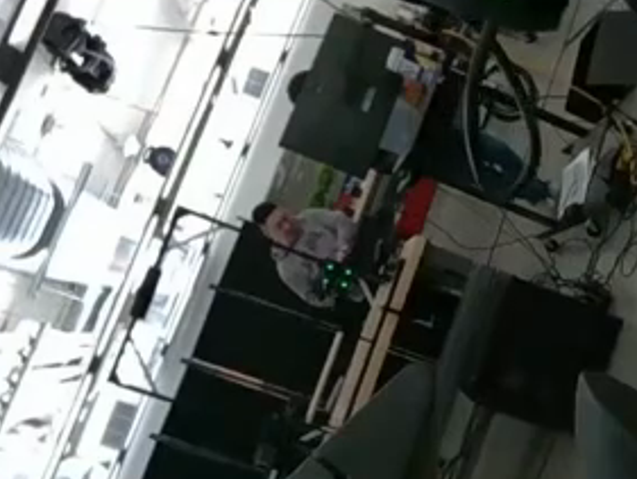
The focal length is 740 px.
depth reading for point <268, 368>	12.2 ft
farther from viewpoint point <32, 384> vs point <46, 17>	point <32, 384>
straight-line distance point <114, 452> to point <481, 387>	7.3 ft
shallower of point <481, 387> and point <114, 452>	point <481, 387>
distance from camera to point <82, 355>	13.5 ft
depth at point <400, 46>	10.6 ft
